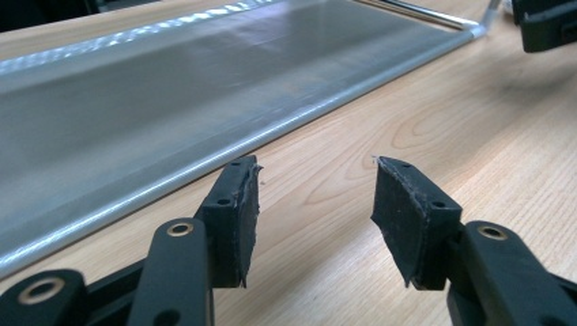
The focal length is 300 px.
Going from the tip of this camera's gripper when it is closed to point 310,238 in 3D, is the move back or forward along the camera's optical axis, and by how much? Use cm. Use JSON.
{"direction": "forward", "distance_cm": 3.6}

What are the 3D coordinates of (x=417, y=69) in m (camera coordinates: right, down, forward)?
(0.119, -0.087, 0.273)

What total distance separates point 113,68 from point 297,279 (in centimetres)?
28.0

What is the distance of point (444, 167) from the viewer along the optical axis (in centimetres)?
18.2

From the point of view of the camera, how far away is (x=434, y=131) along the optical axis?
0.21m

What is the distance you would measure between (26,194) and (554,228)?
0.29 meters

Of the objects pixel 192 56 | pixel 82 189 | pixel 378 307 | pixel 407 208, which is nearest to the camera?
pixel 407 208

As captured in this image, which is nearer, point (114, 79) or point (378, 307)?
point (378, 307)

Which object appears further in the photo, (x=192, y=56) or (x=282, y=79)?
(x=192, y=56)

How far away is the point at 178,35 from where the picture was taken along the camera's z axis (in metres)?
0.35

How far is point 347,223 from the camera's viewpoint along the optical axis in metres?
0.15

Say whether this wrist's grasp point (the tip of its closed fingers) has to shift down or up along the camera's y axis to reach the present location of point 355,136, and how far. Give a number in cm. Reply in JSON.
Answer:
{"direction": "up", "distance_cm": 2.6}

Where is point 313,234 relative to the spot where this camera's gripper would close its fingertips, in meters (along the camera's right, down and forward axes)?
(0.003, 0.029, 0.037)

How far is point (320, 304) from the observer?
0.13m

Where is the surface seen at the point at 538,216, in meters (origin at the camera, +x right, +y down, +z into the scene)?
(0.131, 0.028, 0.154)

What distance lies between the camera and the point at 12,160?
0.648 feet

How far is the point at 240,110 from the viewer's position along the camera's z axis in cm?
23.2

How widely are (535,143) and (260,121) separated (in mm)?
189

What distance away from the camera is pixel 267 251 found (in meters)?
0.14

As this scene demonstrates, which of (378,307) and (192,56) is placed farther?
(192,56)

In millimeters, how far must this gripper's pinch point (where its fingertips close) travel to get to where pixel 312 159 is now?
78

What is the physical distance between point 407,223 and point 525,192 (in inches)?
5.24

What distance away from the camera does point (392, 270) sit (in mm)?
136

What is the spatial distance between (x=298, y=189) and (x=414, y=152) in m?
0.08

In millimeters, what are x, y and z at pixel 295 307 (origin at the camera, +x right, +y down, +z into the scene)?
(3, 61, 125)

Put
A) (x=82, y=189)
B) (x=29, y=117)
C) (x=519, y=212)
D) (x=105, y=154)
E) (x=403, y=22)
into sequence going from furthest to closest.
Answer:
(x=403, y=22) > (x=29, y=117) > (x=105, y=154) > (x=82, y=189) > (x=519, y=212)

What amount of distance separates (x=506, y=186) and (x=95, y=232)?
0.23 meters
